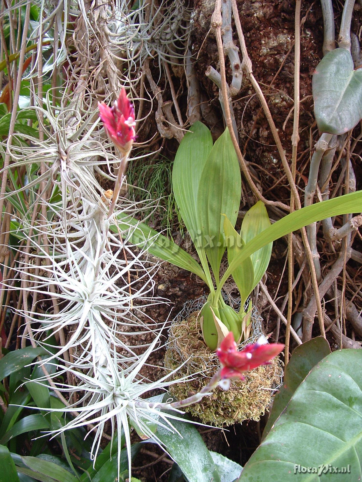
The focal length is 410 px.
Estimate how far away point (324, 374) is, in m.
0.44
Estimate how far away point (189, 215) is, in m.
0.59
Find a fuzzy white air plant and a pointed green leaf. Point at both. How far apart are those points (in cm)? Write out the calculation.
Fuzzy white air plant: at (119, 403), depth ≈ 41.2 cm
Pointed green leaf: at (219, 197), depth ≈ 56.5 cm
Difference across the image ≈ 25.3 cm
Depth difference = 56.5 − 41.2 = 15.3 cm
Straight-line distance = √(difference across the image² + depth difference²) = √(25.3² + 15.3²) = 29.6 cm
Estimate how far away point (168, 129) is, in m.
0.68
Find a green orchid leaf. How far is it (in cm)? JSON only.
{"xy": [190, 182], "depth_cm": 59.9}
